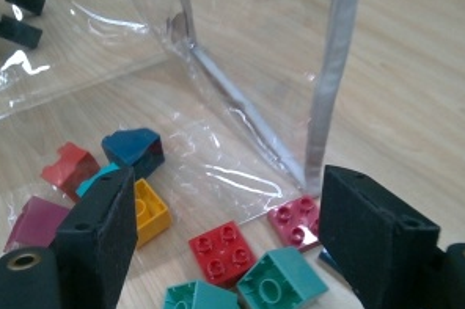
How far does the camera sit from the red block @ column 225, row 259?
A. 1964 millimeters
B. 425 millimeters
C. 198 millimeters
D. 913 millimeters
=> C
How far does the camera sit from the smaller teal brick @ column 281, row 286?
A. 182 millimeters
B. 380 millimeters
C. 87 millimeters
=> A
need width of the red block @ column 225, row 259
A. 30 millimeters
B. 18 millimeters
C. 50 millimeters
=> A
